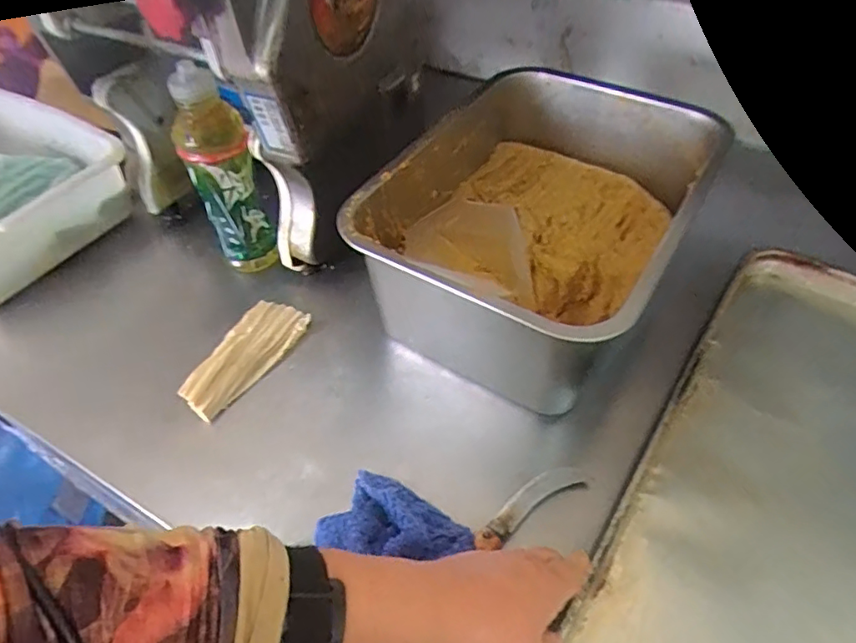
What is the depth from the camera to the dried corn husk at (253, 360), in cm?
55.8
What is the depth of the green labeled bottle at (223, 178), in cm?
59.9
